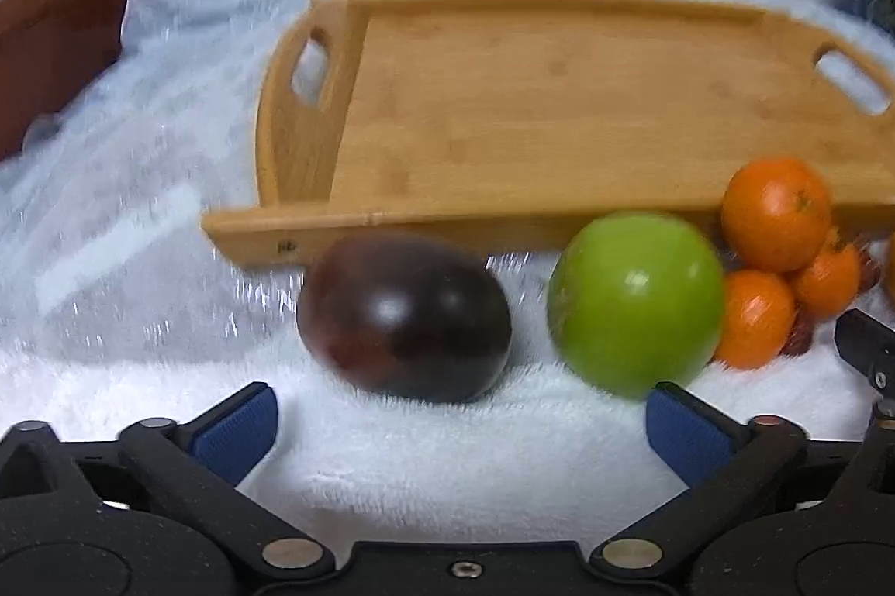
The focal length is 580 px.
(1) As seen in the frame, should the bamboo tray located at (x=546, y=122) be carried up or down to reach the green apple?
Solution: Down.
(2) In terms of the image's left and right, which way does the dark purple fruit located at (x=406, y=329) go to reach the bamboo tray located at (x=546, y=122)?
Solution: Right.
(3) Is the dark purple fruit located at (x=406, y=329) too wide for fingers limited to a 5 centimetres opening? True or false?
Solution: True.
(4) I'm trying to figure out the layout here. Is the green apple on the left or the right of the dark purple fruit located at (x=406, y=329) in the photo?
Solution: Right.
